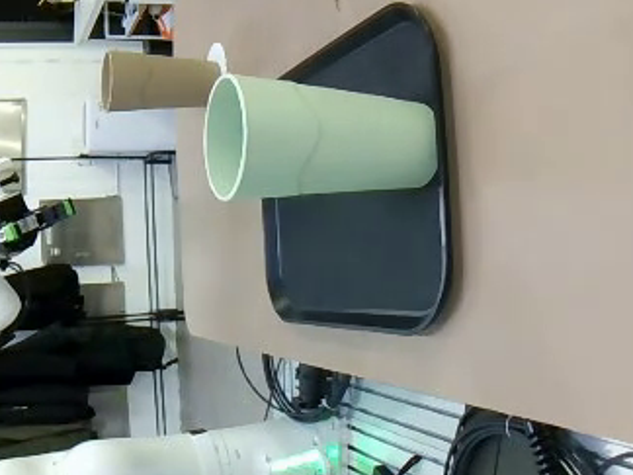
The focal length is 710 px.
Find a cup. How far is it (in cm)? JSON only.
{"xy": [280, 137], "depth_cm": 44.1}
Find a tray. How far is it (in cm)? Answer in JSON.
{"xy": [354, 260], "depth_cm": 63.7}
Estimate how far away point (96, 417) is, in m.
4.208
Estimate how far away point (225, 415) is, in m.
3.659
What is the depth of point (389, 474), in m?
0.875
